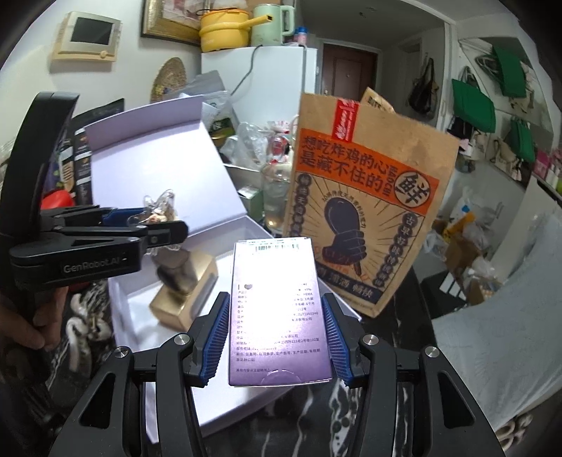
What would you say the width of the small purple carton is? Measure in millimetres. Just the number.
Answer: 48
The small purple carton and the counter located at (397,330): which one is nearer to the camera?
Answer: small purple carton
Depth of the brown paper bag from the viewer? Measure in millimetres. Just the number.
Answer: 192
